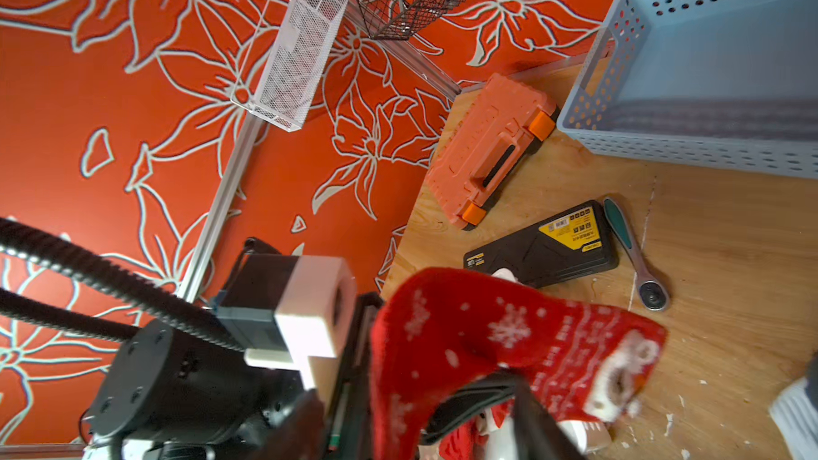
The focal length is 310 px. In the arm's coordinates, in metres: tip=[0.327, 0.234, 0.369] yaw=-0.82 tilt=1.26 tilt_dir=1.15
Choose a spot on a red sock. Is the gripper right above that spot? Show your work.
Red sock: at (586, 360)
Going straight down, the gripper lands at: (717, 441)
Error right in the picture ≈ 0.013 m (measured parallel to the ground, though from here the point appears left of the landing spot)
Error up in the picture ≈ 0.025 m
Picture right, in the arm's axes = (cos(yaw), sin(yaw)) = (cos(-0.82), sin(-0.82)) = (0.682, -0.731)
Picture up, in the arm's axes = (-sin(yaw), cos(yaw)) = (0.731, 0.682)
Move = error right * picture right + error up * picture up = 0.013 * (0.682, -0.731) + 0.025 * (0.731, 0.682) = (0.027, 0.008) m
Goal = tip + move = (0.327, 0.234) + (0.027, 0.008) = (0.354, 0.242) m
Distance to move = sqrt(0.027^2 + 0.008^2) = 0.028 m
Lined up (within 0.02 m)? 0.028 >= 0.02, so no
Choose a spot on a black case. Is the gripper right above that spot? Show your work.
Black case: at (543, 262)
Going straight down, the gripper lands at: (717, 441)
Error right in the picture ≈ -0.104 m
Error up in the picture ≈ 0.208 m
Picture right, in the arm's axes = (cos(yaw), sin(yaw)) = (cos(-0.82), sin(-0.82)) = (0.682, -0.731)
Picture up, in the arm's axes = (-sin(yaw), cos(yaw)) = (0.731, 0.682)
Move = error right * picture right + error up * picture up = -0.104 * (0.682, -0.731) + 0.208 * (0.731, 0.682) = (0.081, 0.218) m
Goal = tip + move = (0.327, 0.234) + (0.081, 0.218) = (0.408, 0.452) m
Distance to move = sqrt(0.081^2 + 0.218^2) = 0.233 m
Lined up (within 0.02 m)? 0.233 >= 0.02, so no
